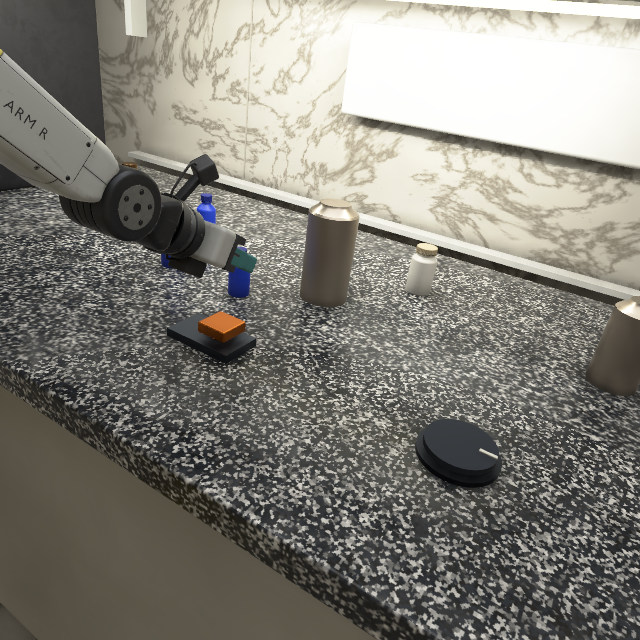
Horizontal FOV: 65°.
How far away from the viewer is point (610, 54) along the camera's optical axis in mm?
1024

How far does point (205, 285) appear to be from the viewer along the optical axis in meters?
0.959

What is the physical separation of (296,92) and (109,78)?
0.838 metres

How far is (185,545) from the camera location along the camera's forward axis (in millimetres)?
641

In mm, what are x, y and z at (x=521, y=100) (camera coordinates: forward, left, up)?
(1136, -455, 496)

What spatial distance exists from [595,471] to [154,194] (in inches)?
23.94

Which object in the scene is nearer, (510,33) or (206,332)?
(206,332)

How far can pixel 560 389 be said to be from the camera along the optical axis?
781 millimetres

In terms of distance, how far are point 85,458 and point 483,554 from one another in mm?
536

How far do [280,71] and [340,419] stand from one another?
1215mm

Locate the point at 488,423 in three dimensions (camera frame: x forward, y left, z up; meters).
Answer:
(0.681, -0.228, -0.140)

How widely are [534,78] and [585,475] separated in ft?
2.914

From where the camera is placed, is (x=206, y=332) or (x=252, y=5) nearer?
(x=206, y=332)

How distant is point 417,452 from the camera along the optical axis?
60.6 cm

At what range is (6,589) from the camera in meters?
1.146

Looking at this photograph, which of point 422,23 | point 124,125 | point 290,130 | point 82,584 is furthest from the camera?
point 124,125

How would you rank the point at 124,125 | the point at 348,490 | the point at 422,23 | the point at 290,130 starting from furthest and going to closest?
the point at 124,125 > the point at 290,130 > the point at 422,23 > the point at 348,490

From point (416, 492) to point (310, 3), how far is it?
1.344m

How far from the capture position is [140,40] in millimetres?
1730

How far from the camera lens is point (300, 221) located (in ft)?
4.594

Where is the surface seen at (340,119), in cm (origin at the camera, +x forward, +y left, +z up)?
(144.3, -5.9, 57.6)

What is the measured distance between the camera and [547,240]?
1.263 meters

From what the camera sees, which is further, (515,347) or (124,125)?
(124,125)
